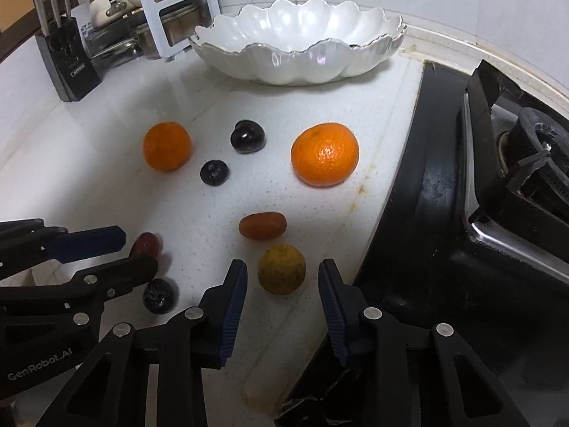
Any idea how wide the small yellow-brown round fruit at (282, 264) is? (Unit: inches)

1.0

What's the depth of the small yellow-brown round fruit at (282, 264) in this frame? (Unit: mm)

125

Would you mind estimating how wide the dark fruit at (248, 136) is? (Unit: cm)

2.7

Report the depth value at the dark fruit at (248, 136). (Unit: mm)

191

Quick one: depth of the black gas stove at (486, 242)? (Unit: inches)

4.9

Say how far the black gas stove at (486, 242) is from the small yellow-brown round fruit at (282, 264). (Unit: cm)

13.7

